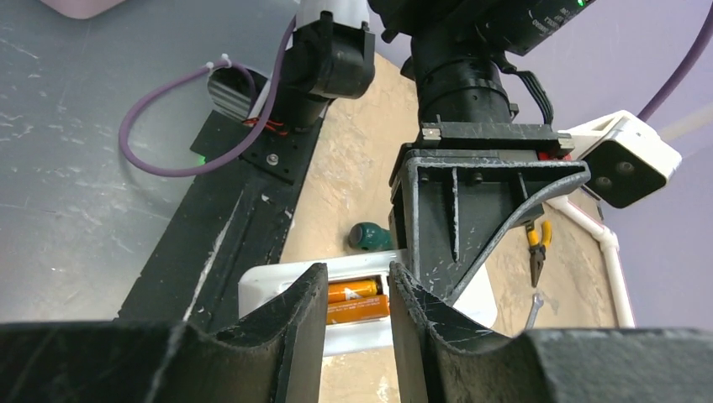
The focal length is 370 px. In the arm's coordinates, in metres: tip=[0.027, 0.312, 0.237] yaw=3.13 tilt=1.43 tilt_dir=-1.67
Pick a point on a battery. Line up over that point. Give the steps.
Battery: at (365, 308)
Where the gripper would land: (227, 363)
Gap right in the picture ≈ 0.022 m
Gap up in the picture ≈ -0.004 m
Picture right, in the arm's axes = (cos(yaw), sin(yaw)) = (cos(3.13), sin(3.13)) = (-1.000, 0.012)
Picture up, in the arm's axes = (-sin(yaw), cos(yaw)) = (-0.012, -1.000)
Move = gap right · picture right + gap up · picture up = 0.022 · (-1.000, 0.012) + (-0.004) · (-0.012, -1.000) = (-0.022, 0.004) m
Target = tip + move = (0.027, 0.312) + (-0.022, 0.004) = (0.005, 0.316) m
Distance to move = √((-0.022)² + 0.004²) = 0.022 m
Lined up already (within 0.02 m)? 0.022 ≥ 0.02, so no
